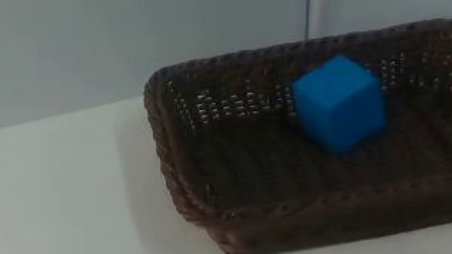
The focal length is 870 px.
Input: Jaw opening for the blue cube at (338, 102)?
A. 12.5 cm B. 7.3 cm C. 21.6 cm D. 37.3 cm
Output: B. 7.3 cm
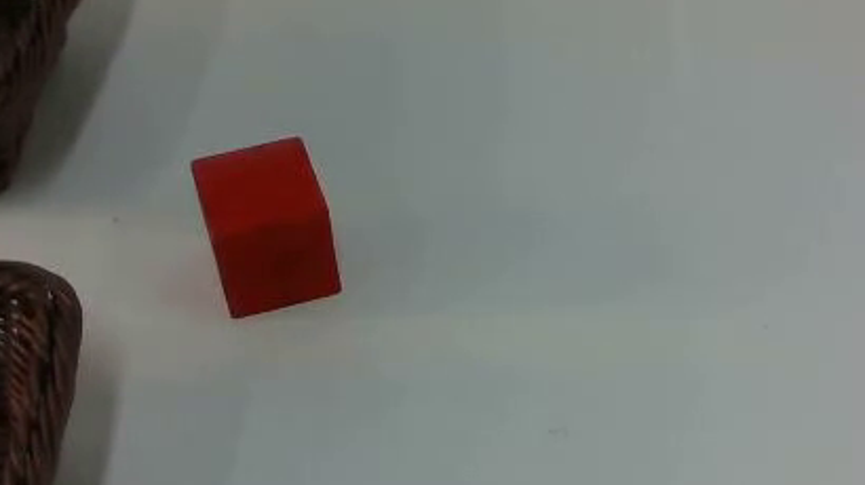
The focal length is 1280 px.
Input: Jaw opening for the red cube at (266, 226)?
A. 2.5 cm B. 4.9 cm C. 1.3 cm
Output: B. 4.9 cm
